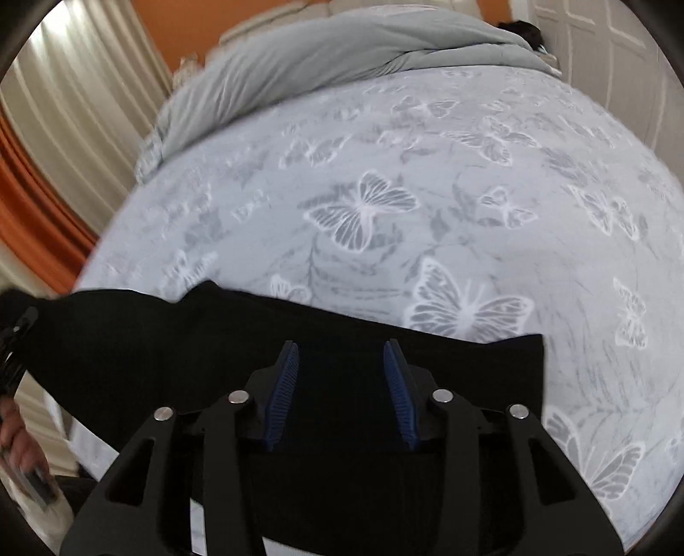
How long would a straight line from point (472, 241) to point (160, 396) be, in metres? 0.371
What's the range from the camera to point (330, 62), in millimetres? 622
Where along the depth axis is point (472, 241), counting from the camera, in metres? 0.248
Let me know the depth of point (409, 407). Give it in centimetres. 7.6
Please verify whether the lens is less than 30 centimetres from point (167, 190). no
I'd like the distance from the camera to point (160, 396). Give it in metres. 0.215
